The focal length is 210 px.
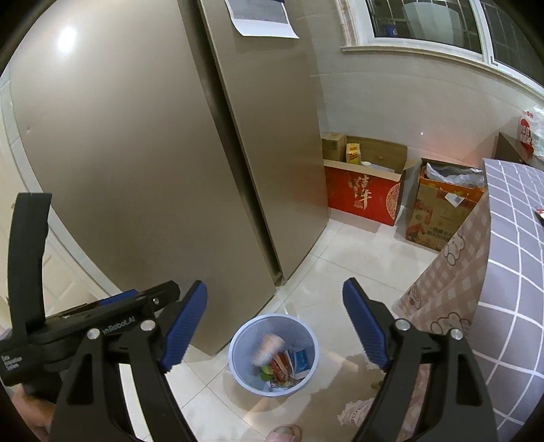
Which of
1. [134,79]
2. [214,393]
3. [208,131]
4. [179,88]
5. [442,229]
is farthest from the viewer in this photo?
[442,229]

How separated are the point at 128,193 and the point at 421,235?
3.835ft

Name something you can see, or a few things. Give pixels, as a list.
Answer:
- checked tablecloth (510, 258)

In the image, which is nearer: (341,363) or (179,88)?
(179,88)

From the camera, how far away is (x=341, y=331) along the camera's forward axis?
0.722 meters

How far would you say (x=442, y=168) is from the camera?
68.9cm

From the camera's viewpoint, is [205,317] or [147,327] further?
[205,317]

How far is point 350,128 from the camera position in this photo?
107.9 centimetres

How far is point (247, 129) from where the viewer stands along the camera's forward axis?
0.519 meters

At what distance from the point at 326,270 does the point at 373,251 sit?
266 mm

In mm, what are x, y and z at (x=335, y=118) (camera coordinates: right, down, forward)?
(369, -657, 1095)

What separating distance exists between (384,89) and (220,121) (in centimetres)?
88.4

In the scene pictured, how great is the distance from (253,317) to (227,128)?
2.388 ft

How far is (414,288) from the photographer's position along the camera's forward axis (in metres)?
0.339

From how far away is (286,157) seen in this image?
691mm

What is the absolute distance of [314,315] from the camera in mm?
806

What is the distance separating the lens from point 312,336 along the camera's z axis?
495 mm

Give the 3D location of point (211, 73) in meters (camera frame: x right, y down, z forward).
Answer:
(-0.157, -0.390, 0.407)
